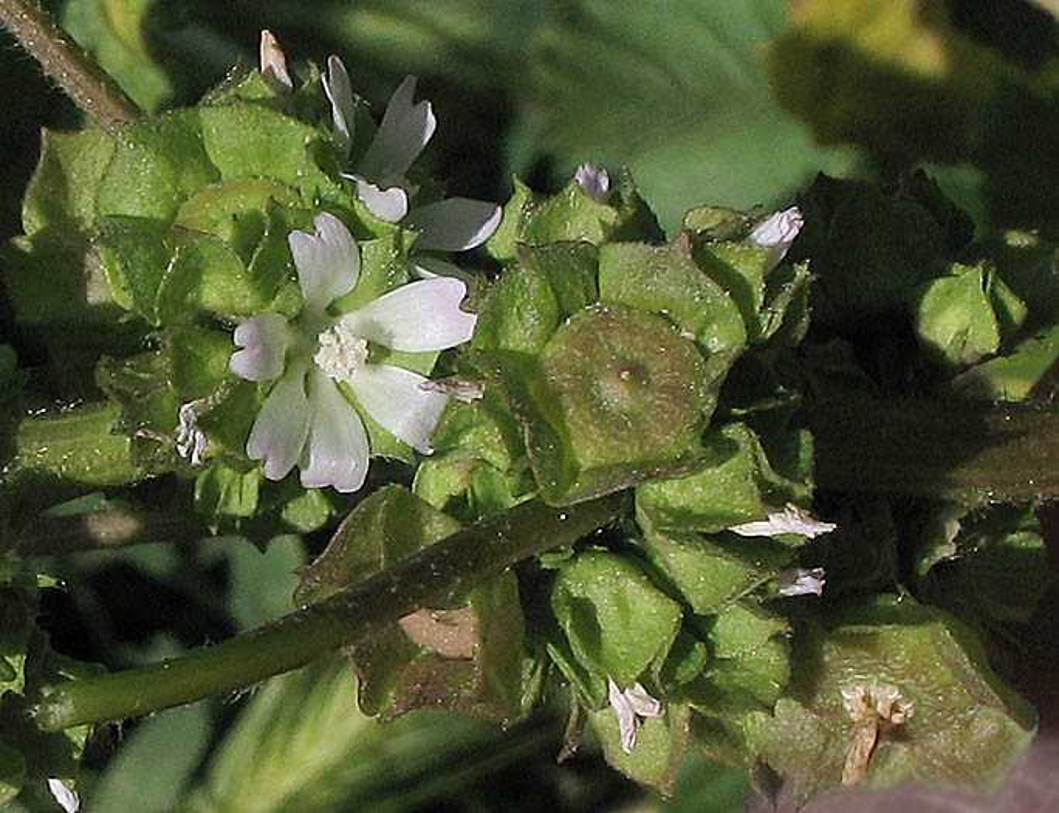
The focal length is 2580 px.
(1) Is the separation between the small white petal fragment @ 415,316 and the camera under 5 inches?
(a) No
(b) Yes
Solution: (b)
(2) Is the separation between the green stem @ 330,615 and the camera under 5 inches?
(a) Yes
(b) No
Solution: (a)
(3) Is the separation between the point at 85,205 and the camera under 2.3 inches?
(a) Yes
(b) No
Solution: (b)
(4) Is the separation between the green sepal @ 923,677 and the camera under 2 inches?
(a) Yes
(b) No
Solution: (b)
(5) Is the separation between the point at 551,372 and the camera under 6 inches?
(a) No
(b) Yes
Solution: (b)
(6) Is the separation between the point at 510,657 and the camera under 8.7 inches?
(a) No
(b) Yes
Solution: (b)
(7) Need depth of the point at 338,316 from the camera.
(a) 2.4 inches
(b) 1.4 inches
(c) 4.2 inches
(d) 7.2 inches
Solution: (c)
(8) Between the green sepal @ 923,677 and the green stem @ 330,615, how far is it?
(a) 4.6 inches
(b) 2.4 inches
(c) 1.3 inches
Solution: (c)
